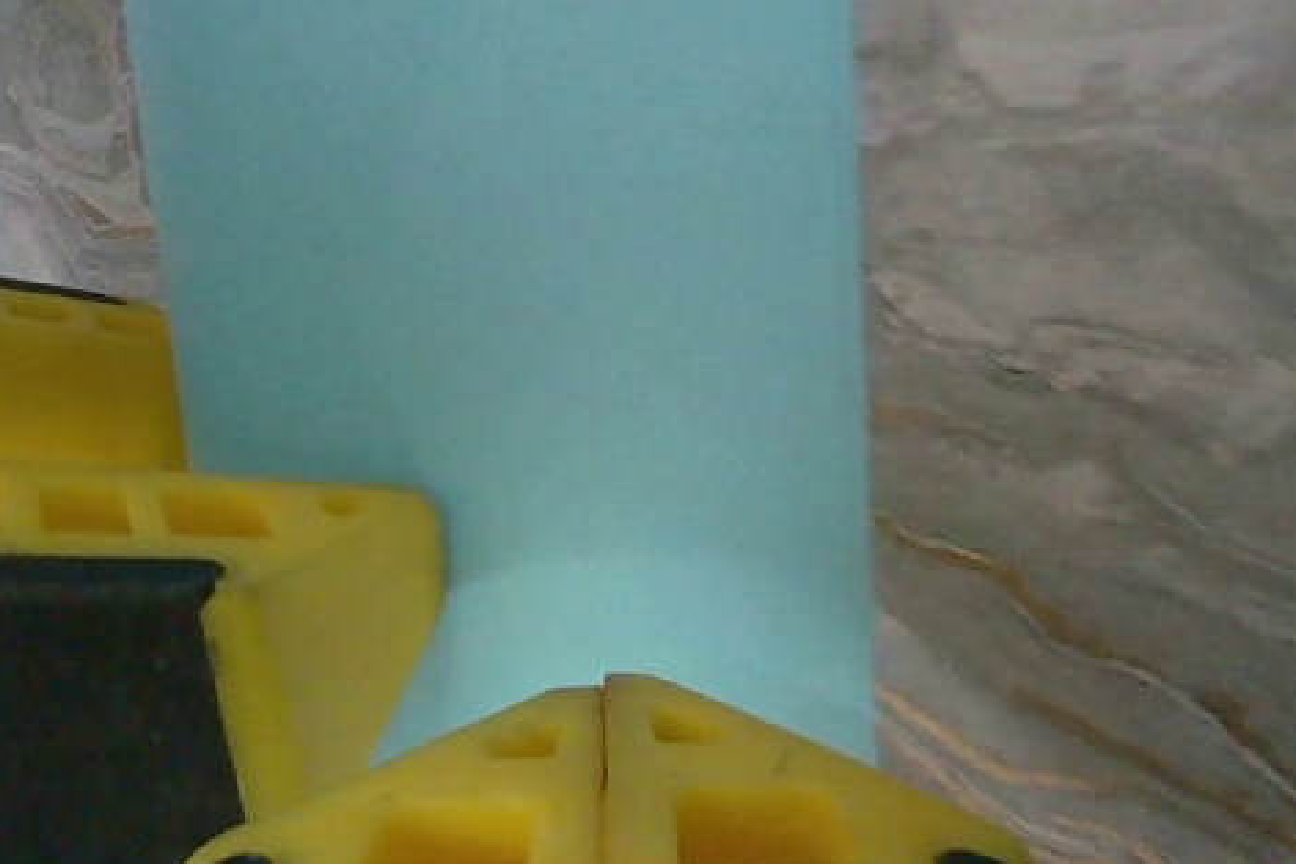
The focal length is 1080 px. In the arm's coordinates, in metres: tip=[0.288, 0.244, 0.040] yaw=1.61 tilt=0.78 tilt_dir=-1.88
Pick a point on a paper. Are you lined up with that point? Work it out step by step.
Paper: at (507, 163)
Spot straight below the gripper: (766, 632)
Error right in the image ≈ -0.033 m
Error up in the image ≈ 0.047 m
Image right, in the arm's axes = (cos(yaw), sin(yaw)) = (cos(1.61), sin(1.61)) = (-0.039, 0.999)
Image up, in the arm's axes = (-sin(yaw), cos(yaw)) = (-0.999, -0.039)
Move = error right × image right + error up × image up = -0.033 × (-0.039, 0.999) + 0.047 × (-0.999, -0.039) = (-0.046, -0.035) m
Target = tip + move = (0.288, 0.244) + (-0.046, -0.035) = (0.242, 0.209) m
Length of the move = √((-0.046)² + (-0.035)²) = 0.058 m
Lined up (within 0.02 m)? 0.058 ≥ 0.02, so no
